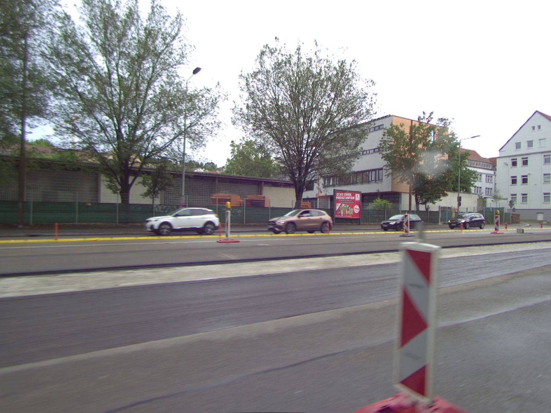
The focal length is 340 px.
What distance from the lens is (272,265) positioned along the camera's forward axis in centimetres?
900

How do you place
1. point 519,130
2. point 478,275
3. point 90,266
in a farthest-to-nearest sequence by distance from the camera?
point 519,130 > point 478,275 > point 90,266

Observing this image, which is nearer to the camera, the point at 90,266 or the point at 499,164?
the point at 90,266

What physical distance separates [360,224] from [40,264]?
94.6ft

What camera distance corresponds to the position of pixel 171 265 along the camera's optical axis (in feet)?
27.9

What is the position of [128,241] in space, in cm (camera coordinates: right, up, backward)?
(-584, -132, -1342)

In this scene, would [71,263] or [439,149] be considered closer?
[71,263]

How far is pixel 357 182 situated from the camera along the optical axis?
52212 millimetres

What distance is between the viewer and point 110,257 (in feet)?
28.5

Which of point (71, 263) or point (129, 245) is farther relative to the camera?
point (129, 245)

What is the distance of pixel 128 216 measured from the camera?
24495 mm

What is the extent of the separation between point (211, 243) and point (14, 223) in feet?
54.0

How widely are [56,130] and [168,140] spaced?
646cm

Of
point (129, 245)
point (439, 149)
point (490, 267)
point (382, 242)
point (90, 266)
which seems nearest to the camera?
point (90, 266)

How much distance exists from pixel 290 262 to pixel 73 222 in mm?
19187

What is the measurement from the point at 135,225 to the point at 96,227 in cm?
264

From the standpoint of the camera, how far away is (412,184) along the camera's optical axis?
137ft

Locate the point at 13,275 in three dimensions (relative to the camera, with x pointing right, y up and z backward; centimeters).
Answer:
(-532, -134, -683)

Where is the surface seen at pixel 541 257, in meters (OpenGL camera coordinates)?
(8.78, -1.63, -11.28)

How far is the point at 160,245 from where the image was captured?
1136 centimetres

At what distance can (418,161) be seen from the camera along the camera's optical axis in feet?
163

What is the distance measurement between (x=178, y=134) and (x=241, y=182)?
1809 centimetres

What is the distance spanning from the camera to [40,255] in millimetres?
8586
